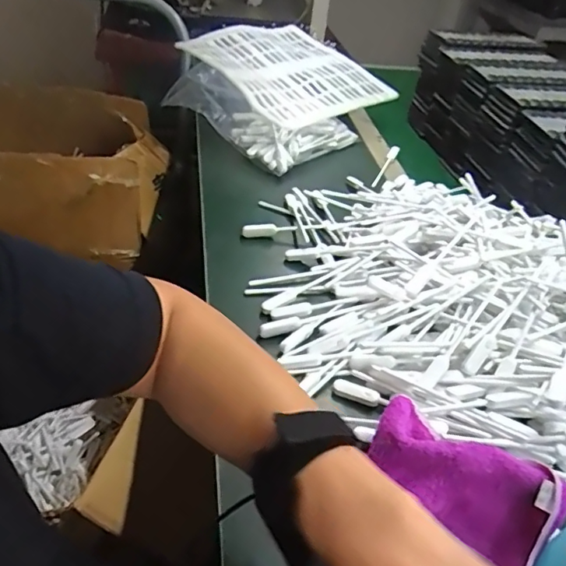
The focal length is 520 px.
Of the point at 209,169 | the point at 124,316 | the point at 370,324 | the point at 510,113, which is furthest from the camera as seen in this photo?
the point at 209,169

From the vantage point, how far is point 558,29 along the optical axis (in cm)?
194.3

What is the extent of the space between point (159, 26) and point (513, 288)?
1.238 metres

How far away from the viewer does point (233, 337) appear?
0.358 m

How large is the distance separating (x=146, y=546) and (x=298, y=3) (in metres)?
1.498

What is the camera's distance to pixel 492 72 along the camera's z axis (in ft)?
2.605

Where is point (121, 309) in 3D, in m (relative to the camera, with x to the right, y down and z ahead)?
(-0.103, 0.017, 0.330)

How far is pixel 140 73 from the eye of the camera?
1.468 m

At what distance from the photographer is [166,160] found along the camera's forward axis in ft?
3.316

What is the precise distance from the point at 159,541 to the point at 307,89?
723mm

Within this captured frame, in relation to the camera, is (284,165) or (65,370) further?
(284,165)

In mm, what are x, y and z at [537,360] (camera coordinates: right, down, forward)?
(239, 73, 486)

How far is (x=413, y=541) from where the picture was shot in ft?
0.804

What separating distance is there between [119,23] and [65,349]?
1407 millimetres

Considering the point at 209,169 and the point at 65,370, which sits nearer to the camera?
the point at 65,370

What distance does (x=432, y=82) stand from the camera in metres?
0.913

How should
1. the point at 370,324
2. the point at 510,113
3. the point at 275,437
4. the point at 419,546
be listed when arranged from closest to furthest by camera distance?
the point at 419,546, the point at 275,437, the point at 370,324, the point at 510,113

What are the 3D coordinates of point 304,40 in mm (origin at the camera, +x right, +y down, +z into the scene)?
(42, -480, 1021)

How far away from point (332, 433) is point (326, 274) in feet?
1.111

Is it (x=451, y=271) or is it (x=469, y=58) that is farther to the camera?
(x=469, y=58)

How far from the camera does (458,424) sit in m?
0.460

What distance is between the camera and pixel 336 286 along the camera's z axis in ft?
1.973

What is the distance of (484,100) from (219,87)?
0.435 meters
